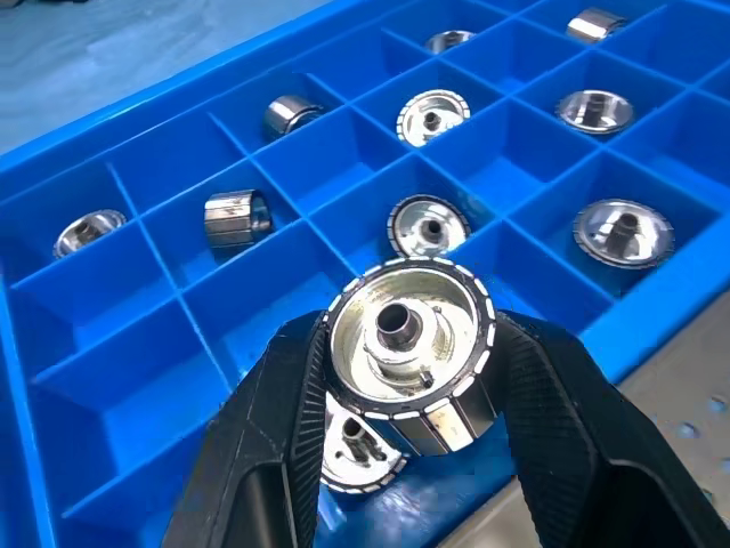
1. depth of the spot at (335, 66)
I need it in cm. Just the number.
24.0
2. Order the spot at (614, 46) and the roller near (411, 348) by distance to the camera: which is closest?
roller near (411, 348)
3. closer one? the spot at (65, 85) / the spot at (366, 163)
spot at (366, 163)
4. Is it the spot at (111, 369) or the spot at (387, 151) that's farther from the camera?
spot at (387, 151)
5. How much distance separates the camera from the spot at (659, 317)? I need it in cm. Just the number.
10.9
